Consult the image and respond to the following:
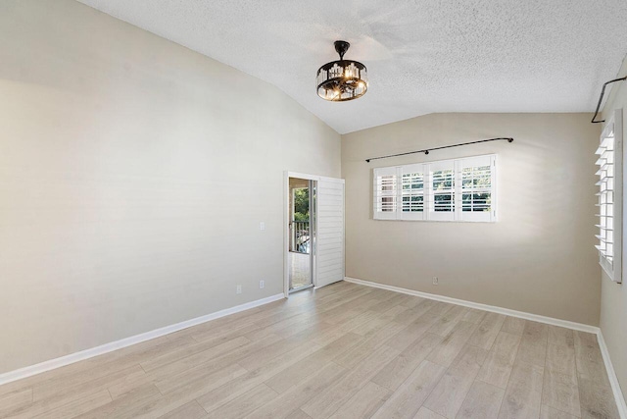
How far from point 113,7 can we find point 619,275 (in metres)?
4.98

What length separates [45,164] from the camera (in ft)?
8.08

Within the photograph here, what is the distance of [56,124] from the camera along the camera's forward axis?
2512 mm

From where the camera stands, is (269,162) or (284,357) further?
(269,162)

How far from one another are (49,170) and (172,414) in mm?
2326

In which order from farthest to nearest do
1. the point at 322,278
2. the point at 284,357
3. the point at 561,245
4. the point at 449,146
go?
the point at 322,278 > the point at 449,146 > the point at 561,245 > the point at 284,357

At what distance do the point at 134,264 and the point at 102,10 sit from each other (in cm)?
259

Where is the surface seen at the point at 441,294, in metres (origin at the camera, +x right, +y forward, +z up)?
(1.97, 4.25, -1.31)

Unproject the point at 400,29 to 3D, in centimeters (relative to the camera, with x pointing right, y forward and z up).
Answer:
(76, 242, 157)

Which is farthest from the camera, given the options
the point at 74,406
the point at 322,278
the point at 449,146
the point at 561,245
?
the point at 322,278

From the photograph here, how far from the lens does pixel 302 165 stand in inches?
188

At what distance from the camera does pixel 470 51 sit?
96.4 inches

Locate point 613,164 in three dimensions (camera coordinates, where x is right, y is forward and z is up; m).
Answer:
(2.33, 2.14, 0.35)

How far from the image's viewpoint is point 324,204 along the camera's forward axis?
5.12 metres

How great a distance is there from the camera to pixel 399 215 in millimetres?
4719

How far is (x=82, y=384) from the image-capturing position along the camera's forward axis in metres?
2.28

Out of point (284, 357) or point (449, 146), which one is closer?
point (284, 357)

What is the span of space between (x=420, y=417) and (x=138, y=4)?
13.9ft

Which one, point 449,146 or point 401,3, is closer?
point 401,3

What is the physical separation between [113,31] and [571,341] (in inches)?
228

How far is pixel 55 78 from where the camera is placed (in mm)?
2504

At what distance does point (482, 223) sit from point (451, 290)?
3.64ft

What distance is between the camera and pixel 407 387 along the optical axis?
7.27ft
